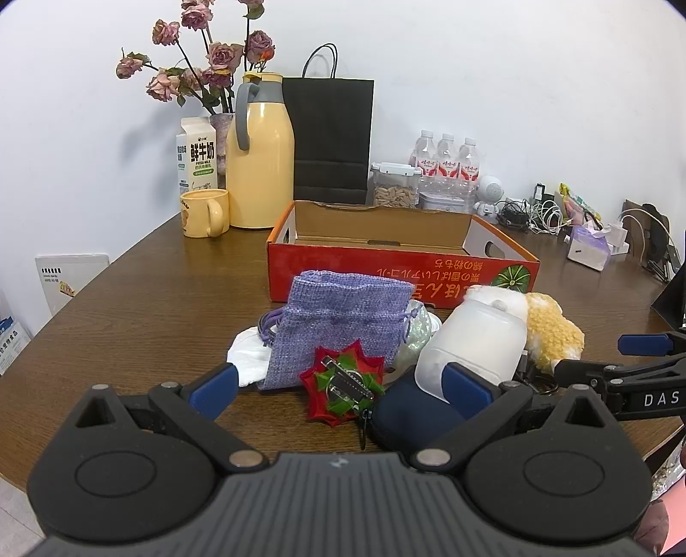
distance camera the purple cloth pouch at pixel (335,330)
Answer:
206 mm
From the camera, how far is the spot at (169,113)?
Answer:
691 mm
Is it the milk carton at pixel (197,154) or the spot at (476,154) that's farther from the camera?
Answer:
The spot at (476,154)
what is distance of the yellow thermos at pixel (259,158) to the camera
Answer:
542 mm
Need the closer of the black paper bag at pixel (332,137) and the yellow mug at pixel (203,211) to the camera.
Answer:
The yellow mug
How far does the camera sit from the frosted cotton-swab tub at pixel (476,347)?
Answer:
190 mm
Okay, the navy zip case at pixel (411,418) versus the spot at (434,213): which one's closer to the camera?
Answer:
The navy zip case at pixel (411,418)
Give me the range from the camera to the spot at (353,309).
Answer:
203 mm
